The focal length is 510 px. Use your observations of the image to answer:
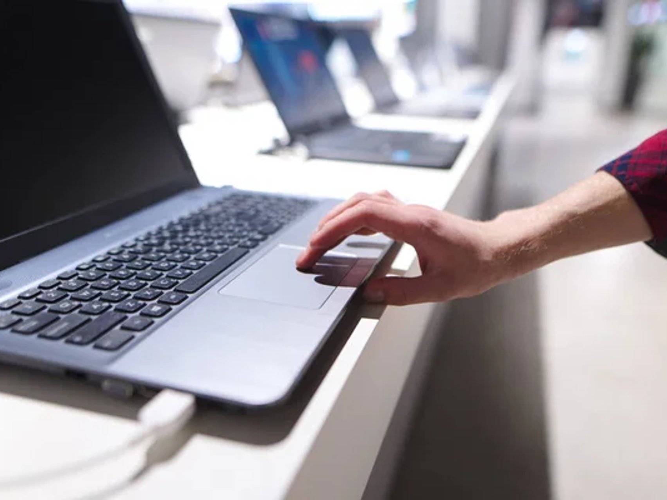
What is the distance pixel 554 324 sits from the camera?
148cm

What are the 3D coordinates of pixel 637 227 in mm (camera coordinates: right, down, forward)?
(354, -27, 578)

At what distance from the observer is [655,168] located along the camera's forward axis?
21.9 inches

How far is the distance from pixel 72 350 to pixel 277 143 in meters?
0.73

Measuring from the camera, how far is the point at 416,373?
107 centimetres

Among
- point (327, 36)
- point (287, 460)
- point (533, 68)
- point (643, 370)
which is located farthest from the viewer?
point (533, 68)

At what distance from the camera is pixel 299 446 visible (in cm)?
28

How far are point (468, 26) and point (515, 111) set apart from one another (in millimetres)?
1137

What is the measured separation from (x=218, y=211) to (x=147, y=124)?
0.59 ft

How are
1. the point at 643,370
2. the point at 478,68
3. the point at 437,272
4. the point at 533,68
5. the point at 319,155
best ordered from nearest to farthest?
the point at 437,272 → the point at 319,155 → the point at 643,370 → the point at 478,68 → the point at 533,68

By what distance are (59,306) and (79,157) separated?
0.84 feet

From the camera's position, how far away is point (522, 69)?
4.58 m

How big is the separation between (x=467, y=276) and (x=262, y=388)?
10.2 inches

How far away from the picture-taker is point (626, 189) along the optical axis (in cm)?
57

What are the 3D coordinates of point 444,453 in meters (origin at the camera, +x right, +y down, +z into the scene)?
(0.23, 0.42, 1.03)

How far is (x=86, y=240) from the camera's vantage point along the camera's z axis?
0.52 metres

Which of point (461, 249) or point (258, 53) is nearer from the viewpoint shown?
point (461, 249)

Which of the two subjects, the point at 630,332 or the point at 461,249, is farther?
the point at 630,332

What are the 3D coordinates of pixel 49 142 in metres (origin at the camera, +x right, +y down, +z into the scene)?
(-0.29, -0.11, 0.53)

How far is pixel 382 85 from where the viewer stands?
1.71m

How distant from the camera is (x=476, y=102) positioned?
1.61 meters

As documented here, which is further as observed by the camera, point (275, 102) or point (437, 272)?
point (275, 102)

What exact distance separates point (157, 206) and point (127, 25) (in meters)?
0.26
